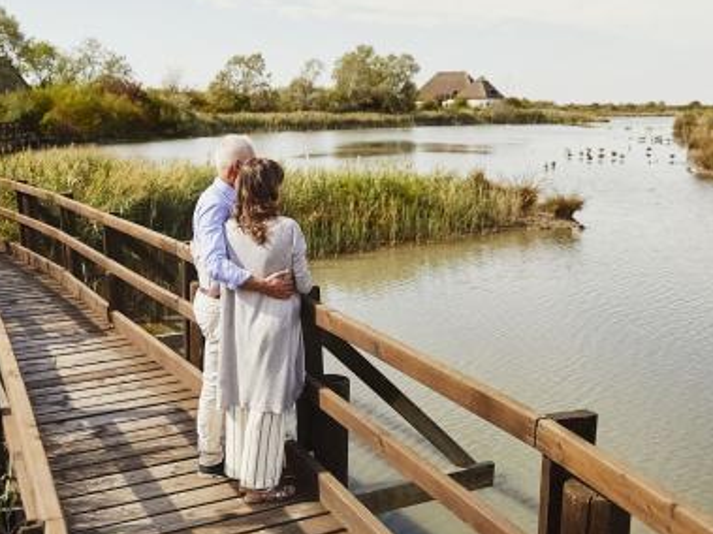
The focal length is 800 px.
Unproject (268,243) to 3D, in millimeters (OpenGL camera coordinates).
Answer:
(-442, 116, -3961)

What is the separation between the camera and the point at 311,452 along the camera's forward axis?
4.43m

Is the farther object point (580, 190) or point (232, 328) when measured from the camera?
point (580, 190)

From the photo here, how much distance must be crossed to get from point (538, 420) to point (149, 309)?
10.8 metres

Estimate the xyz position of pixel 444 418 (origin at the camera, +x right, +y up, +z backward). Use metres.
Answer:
(0.93, -1.61, -8.45)

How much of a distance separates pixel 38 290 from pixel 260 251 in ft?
20.4

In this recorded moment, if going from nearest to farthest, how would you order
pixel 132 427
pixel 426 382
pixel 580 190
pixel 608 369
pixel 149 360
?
pixel 426 382, pixel 132 427, pixel 149 360, pixel 608 369, pixel 580 190

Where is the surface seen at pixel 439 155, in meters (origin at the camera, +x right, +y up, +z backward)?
(4.19, 5.70, -41.29)

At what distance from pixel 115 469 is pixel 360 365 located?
1.61 metres

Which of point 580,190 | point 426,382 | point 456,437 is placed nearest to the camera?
point 426,382

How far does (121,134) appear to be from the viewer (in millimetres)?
49206

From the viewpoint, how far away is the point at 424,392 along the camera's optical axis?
9112 millimetres

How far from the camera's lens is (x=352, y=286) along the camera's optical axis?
14918 mm

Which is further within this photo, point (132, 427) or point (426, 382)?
point (132, 427)

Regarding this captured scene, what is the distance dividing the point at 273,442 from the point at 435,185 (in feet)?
54.9

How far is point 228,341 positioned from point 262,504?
915 millimetres

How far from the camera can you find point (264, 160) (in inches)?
155

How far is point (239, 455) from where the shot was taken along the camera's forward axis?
4.23 metres

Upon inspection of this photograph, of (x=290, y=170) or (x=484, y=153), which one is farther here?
(x=484, y=153)

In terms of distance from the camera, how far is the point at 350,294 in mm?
14300

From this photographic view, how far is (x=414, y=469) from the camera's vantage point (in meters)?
3.45

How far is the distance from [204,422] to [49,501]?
2.23m

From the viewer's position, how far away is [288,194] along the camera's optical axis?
17829 millimetres
